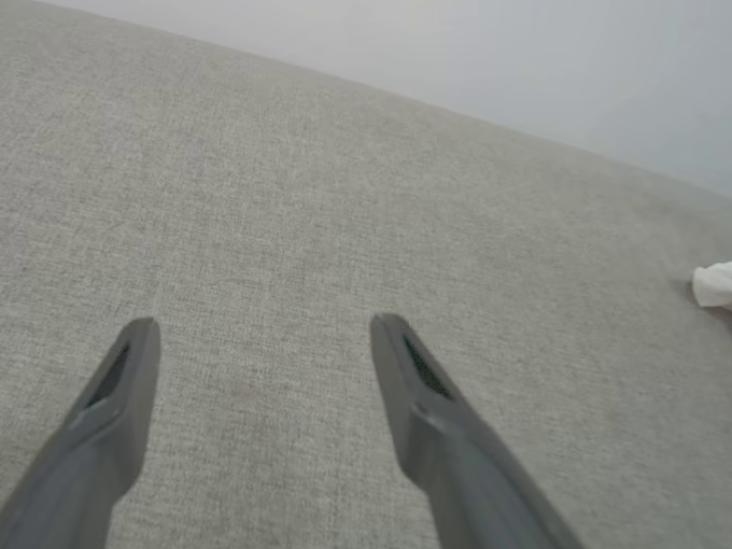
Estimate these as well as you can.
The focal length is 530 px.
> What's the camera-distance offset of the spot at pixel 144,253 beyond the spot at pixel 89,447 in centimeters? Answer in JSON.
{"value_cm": 12.5}
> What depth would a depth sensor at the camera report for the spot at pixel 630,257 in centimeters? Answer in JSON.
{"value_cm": 31.5}
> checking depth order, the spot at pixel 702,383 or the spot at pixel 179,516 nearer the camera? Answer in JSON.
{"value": "spot at pixel 179,516"}
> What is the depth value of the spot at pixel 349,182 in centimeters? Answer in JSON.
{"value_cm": 27.6}
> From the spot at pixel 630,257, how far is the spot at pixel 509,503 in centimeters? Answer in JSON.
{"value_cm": 27.8}
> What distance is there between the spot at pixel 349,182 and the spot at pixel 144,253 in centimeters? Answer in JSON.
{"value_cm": 11.8}
